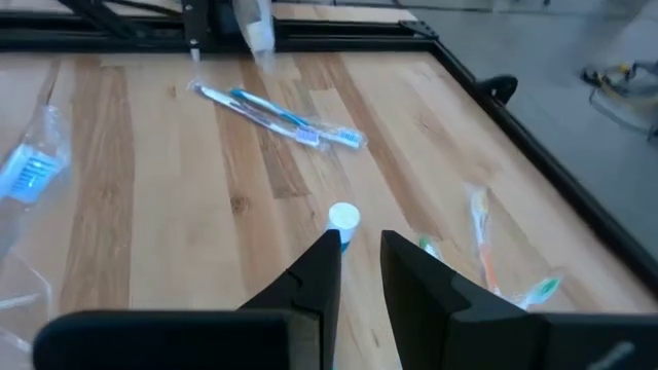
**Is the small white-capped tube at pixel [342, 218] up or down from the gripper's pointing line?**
down

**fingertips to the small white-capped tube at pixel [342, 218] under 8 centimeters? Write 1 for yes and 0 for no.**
0

